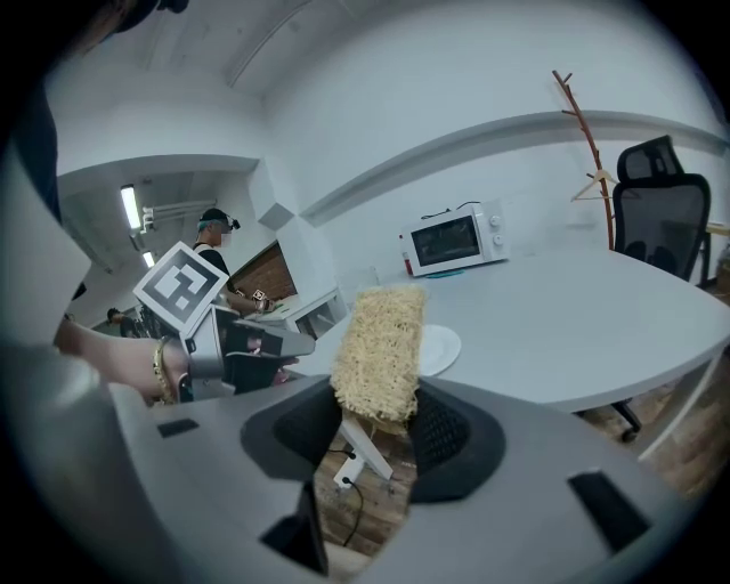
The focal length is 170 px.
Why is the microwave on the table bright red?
The microwave is in fact white, not bright red.
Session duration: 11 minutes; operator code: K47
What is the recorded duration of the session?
The recorded duration of the session is 11 minutes.
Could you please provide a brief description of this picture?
A gripper holds a block of what appears to be dried noodles near a table in a white-walled room, with other people working in the background.
Which is the far one, pixel (512,361) or the plate @ (439,349)?
The plate @ (439,349).
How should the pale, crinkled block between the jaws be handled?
It should be held with gentle, even pressure, as it appears brittle and may crumble.
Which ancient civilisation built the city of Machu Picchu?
The Inca civilisation
